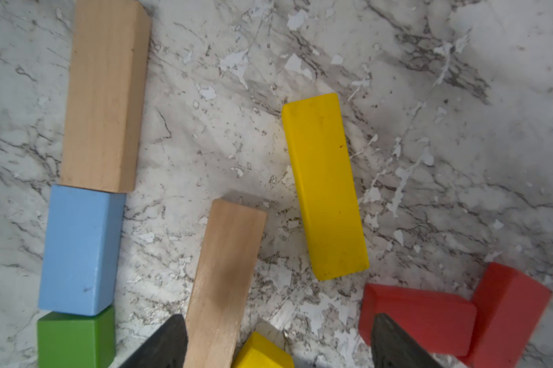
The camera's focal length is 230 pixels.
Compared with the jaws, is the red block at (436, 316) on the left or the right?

right

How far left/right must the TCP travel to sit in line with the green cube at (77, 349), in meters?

0.102m to the left

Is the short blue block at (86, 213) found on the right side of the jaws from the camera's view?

nope

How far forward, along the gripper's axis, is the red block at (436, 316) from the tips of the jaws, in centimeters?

2.6cm

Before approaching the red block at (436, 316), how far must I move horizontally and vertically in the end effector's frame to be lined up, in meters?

0.092m to the right / 0.024m down

